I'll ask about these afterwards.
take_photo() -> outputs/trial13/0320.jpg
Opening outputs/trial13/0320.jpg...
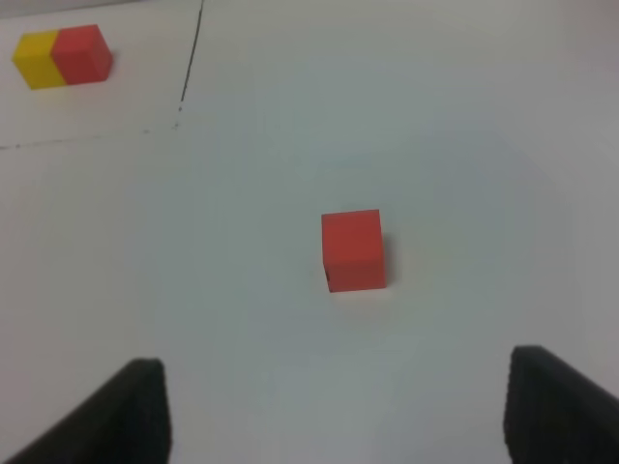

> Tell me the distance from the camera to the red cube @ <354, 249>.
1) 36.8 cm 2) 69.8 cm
1
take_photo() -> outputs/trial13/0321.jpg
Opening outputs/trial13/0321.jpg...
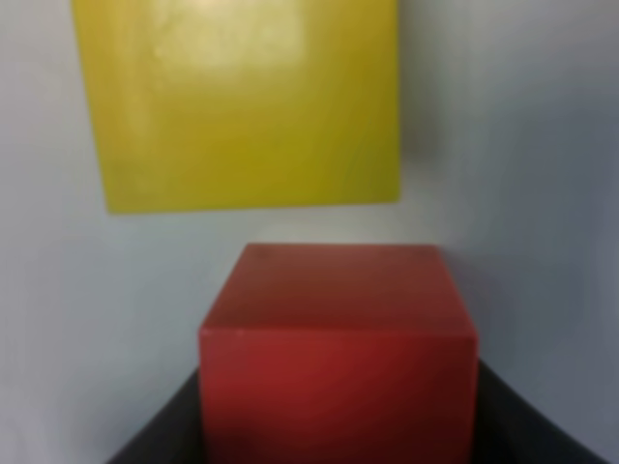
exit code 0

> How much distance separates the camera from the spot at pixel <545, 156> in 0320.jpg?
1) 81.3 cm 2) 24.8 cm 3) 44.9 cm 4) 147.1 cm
3
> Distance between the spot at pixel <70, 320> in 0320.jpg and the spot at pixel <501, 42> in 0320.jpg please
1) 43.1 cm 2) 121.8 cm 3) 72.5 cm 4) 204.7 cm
1
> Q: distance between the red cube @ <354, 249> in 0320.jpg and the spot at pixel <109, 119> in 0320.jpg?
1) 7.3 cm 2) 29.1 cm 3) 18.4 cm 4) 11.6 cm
2
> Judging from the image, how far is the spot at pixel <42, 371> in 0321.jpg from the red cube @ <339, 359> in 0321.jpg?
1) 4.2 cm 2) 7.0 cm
2
